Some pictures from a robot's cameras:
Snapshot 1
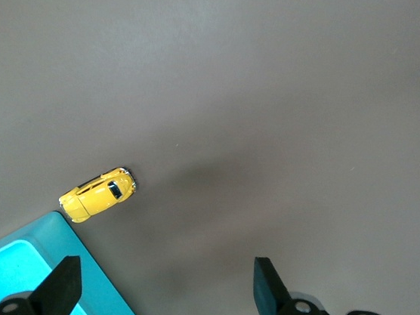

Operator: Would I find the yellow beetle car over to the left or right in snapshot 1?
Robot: left
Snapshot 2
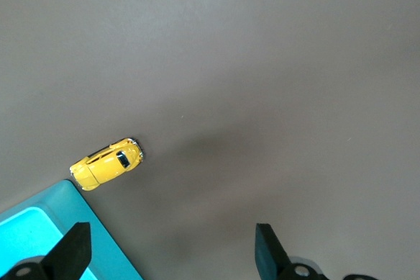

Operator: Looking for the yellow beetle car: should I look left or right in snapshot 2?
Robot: left
